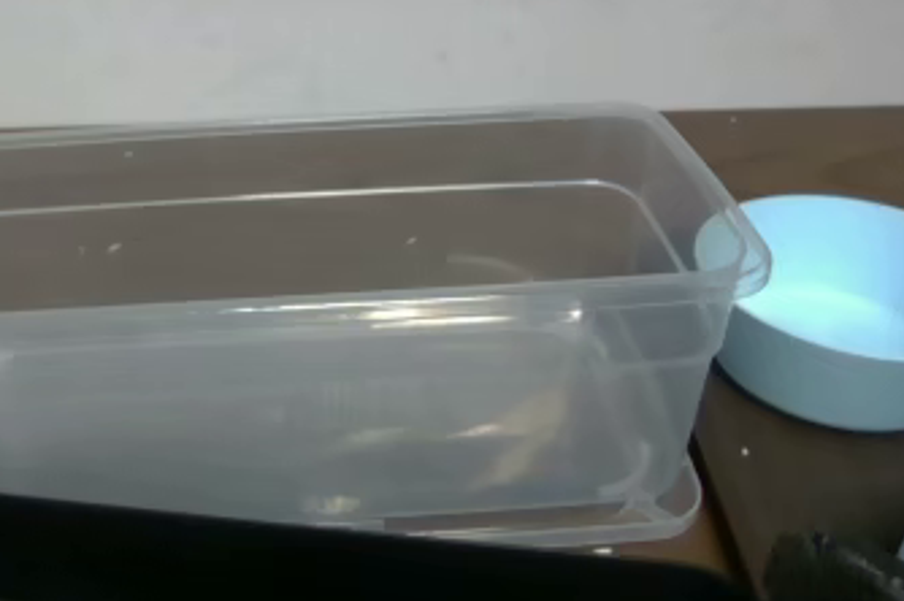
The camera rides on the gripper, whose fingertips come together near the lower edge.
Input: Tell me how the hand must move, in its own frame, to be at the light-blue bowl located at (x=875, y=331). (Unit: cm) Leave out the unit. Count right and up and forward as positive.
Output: [+22.2, -12.3, +25.9]
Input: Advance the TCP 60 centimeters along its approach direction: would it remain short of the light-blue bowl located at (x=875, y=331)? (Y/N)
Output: N.
